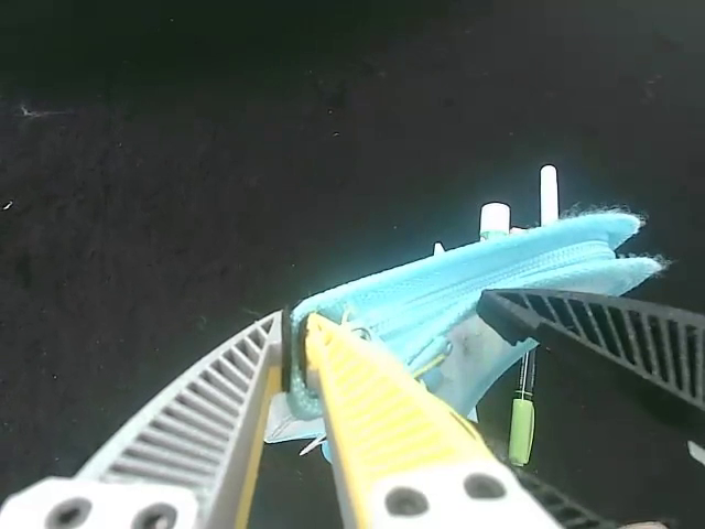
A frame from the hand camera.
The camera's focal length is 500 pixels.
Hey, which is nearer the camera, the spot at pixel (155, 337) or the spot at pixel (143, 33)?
Should be the spot at pixel (155, 337).
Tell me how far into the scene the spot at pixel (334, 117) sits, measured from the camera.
The camera is 36.5cm from the spot at pixel (334, 117).
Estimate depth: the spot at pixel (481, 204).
35.5cm, roughly.
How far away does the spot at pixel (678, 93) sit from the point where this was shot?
Looks like 39.6cm.
